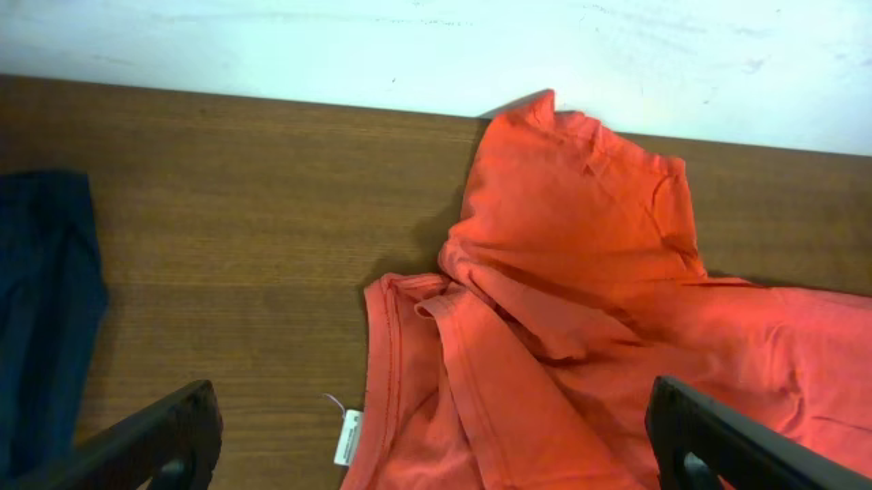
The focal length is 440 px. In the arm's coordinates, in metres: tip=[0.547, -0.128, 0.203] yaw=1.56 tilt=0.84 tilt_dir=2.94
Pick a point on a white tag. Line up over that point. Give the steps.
White tag: at (349, 437)
Where the gripper would land: (368, 410)
Error right in the image: about -0.011 m
Error up in the image: about -0.016 m
Image right, in the arm's axes = (cos(yaw), sin(yaw)) = (cos(1.56), sin(1.56)) = (0.011, 1.000)
Image up, in the arm's axes = (-sin(yaw), cos(yaw)) = (-1.000, 0.011)
Move = error right * image right + error up * image up = -0.011 * (0.011, 1.000) + (-0.016) * (-1.000, 0.011) = (0.016, -0.011) m
Goal = tip + move = (0.547, -0.128) + (0.016, -0.011) = (0.563, -0.139) m
Length of the move = sqrt(0.016^2 + (-0.011)^2) = 0.019 m
Lined up already (within 0.02 m)? 0.019 < 0.02, so yes
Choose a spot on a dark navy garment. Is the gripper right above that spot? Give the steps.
Dark navy garment: at (52, 291)
Where the gripper would land: (368, 410)
Error right in the image: about -0.185 m
Error up in the image: about 0.061 m
Image right, in the arm's axes = (cos(yaw), sin(yaw)) = (cos(1.56), sin(1.56)) = (0.011, 1.000)
Image up, in the arm's axes = (-sin(yaw), cos(yaw)) = (-1.000, 0.011)
Move = error right * image right + error up * image up = -0.185 * (0.011, 1.000) + 0.061 * (-1.000, 0.011) = (-0.063, -0.184) m
Goal = tip + move = (0.547, -0.128) + (-0.063, -0.184) = (0.484, -0.312) m
Length of the move = sqrt((-0.063)^2 + (-0.184)^2) = 0.194 m
Lined up (within 0.02 m)? 0.194 >= 0.02, so no
